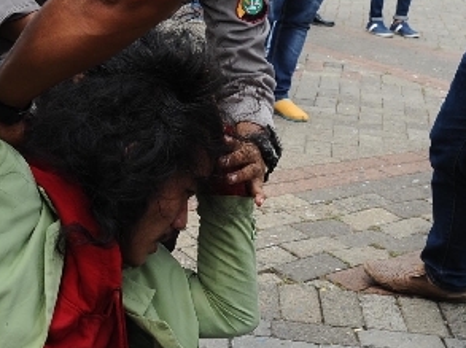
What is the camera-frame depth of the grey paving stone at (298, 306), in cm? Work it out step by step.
Opposite edges: (279, 304), (319, 304)
Physical size across the view ≈ 15.6 cm
Size in the image = 319 − 279 = 40 px
Focal length ≈ 1000 px
Depth = focal length × physical size / size in the image = 1000 × 15.6 / 40 = 390.0 cm
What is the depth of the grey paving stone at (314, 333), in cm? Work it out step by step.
Opposite edges: (271, 330), (357, 337)
Physical size across the view ≈ 31.1 cm
Size in the image = √((357 − 271)² + (337 − 330)²) = 86 px
Depth = focal length × physical size / size in the image = 1000 × 31.1 / 86 = 361.6 cm
